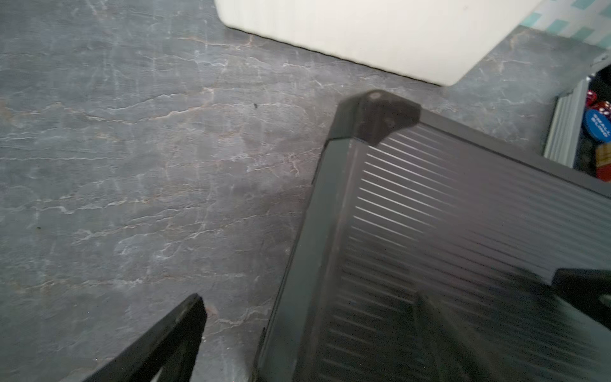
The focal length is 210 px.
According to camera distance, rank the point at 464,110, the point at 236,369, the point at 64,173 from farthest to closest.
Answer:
the point at 464,110 → the point at 64,173 → the point at 236,369

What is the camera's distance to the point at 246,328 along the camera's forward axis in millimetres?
165

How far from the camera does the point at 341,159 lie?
117mm

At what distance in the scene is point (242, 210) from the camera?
19.4 cm

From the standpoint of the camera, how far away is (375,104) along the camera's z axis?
0.421ft

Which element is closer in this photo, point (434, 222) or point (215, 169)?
point (434, 222)

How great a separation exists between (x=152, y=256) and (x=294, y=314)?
0.141 meters

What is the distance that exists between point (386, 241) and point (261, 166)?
0.464ft

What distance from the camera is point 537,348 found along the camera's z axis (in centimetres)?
10.4

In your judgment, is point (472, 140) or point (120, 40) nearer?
point (472, 140)

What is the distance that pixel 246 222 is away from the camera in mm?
191

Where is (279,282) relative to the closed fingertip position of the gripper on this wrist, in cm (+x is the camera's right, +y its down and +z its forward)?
(-2.4, 2.5, 8.4)

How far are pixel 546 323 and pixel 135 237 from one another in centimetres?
27.1

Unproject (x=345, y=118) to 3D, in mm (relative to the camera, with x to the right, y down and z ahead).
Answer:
(23, -38, 128)

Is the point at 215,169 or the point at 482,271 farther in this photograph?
the point at 215,169

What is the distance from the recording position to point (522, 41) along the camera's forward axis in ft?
1.169

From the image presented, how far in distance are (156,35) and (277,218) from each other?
24.2 cm

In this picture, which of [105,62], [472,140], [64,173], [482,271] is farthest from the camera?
[105,62]

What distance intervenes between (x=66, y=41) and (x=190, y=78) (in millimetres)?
128

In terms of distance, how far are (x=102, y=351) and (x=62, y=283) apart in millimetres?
56

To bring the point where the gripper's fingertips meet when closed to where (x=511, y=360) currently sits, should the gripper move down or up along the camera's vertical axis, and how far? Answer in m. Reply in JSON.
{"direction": "down", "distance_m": 0.027}

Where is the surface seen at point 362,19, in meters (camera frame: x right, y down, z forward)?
(0.055, -0.158, 0.217)

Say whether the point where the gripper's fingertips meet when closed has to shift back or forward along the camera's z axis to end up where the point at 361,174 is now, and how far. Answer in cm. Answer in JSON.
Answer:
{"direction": "forward", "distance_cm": 1.9}

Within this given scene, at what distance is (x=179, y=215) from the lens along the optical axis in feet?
0.604

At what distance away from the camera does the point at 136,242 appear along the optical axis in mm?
173

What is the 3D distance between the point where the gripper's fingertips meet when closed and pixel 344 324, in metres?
0.017

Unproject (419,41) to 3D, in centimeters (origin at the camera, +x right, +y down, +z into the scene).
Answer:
(12.0, -14.5, 22.9)
